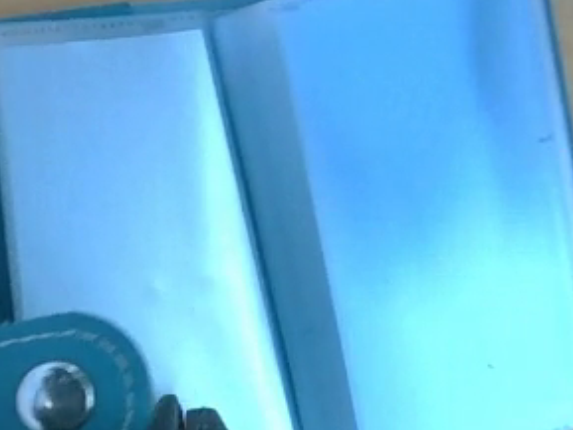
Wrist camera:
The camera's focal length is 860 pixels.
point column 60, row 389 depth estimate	10.7cm
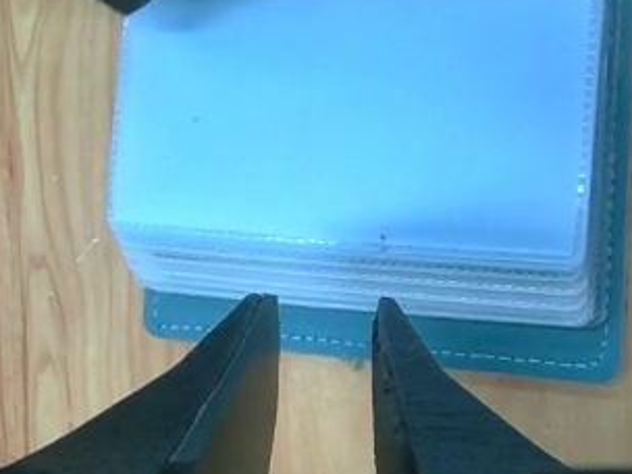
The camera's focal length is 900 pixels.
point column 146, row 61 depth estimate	18.2cm
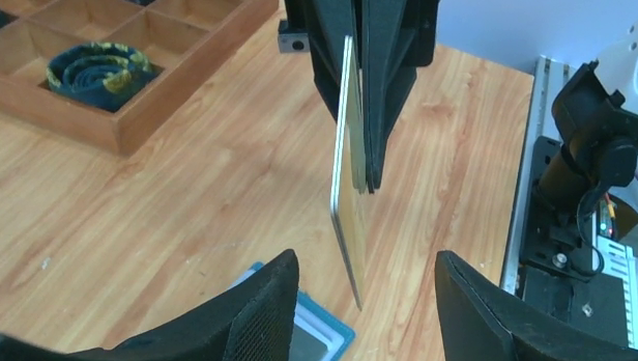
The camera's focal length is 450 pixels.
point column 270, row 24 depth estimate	64.7cm
